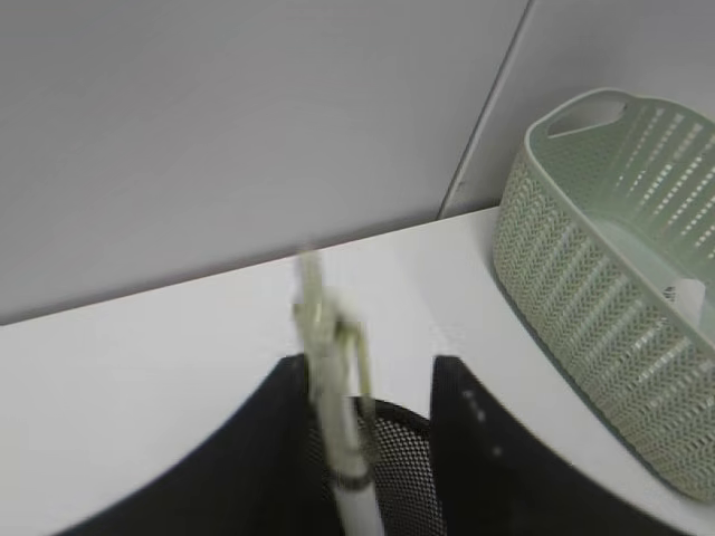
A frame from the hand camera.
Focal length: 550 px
**Would the holder at pixel <408, 475> be farther from the viewpoint than point <161, 401>? Return a boolean.**
false

**Along the viewing direction, how far away is point <686, 482> in centimeters? Round it. Say it as you would aloud.**
twenty-six centimetres

**What's the distance from my viewpoint to point <172, 68> in centimeters? Round it. Say it as you would aloud.**
twenty-one centimetres

**closer to camera: point <374, 130> or point <472, 195>?**
point <374, 130>

**What's the depth of point <153, 517> in this frame in centimeters? Round it. Say it as you would aloud.**
six centimetres

